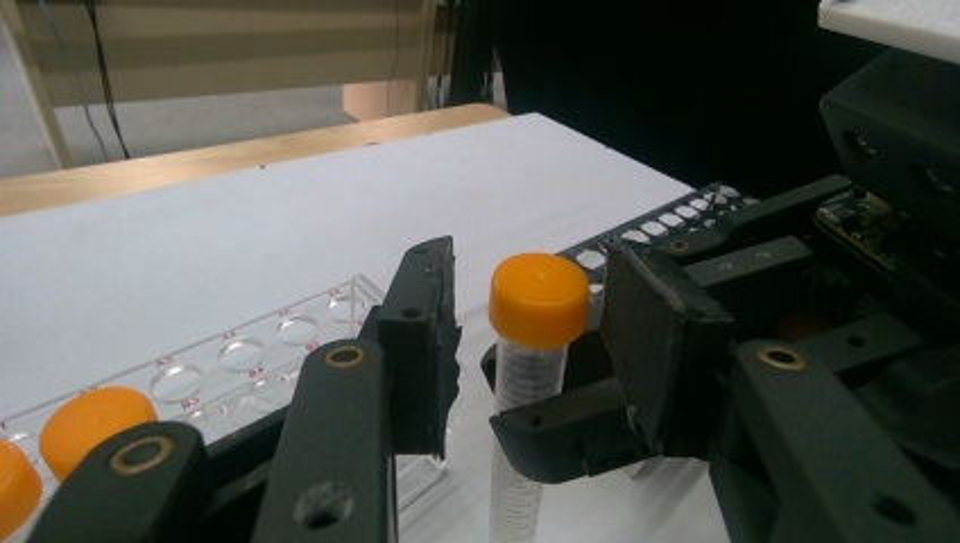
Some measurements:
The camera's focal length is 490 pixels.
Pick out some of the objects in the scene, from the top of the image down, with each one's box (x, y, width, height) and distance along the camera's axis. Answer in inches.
plastic tube with orange cap: [489, 253, 100, 290]; 3.8 in
plastic tube with orange cap: [38, 387, 118, 95]; 4.2 in

